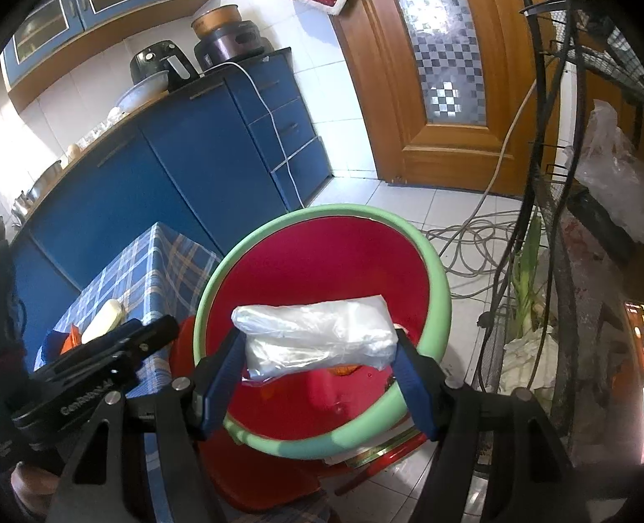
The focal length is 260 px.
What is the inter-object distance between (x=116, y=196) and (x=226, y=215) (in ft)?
1.437

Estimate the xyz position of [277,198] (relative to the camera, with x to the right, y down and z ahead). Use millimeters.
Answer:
(-199, -287, 1125)

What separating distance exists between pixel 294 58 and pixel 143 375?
1.297 metres

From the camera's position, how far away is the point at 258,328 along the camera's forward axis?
0.106 metres

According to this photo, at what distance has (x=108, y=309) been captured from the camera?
23.2 centimetres

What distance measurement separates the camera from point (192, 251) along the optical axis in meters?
0.477

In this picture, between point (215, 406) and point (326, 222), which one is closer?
point (215, 406)

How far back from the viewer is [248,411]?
0.204 meters

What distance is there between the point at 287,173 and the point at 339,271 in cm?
92.0

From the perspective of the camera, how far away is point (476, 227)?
865 millimetres

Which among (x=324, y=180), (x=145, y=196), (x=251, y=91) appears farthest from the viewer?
(x=324, y=180)

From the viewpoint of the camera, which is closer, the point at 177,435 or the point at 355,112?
the point at 177,435

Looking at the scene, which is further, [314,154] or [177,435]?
[314,154]

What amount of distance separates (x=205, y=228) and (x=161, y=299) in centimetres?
66.4

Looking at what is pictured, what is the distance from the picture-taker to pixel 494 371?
0.502 meters

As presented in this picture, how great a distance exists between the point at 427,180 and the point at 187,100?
3.407 ft

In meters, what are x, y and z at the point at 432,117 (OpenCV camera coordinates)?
(0.445, -0.578, 0.832)

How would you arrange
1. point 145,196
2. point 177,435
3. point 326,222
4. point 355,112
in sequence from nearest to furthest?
1. point 177,435
2. point 326,222
3. point 145,196
4. point 355,112

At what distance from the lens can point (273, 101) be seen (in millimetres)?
944

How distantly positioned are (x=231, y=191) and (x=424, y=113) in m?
0.822

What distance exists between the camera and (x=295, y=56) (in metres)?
0.905

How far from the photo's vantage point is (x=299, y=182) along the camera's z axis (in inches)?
47.50

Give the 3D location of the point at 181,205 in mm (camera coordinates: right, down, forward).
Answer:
(-475, -191, 755)
